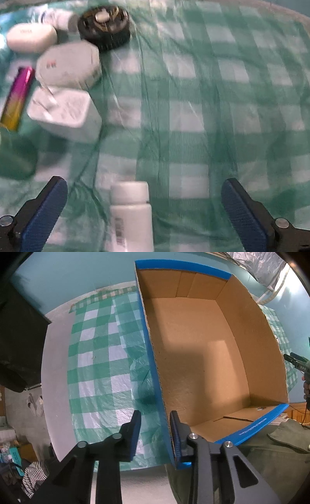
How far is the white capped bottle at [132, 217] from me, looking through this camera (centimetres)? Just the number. 13.2
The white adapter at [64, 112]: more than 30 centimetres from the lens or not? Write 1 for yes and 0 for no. 0
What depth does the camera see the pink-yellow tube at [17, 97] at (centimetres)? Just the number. 17.5
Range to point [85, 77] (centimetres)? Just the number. 17.7
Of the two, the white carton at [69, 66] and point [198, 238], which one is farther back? white carton at [69, 66]
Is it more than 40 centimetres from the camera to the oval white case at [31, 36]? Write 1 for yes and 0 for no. 0
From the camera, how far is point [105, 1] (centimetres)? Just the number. 23.7
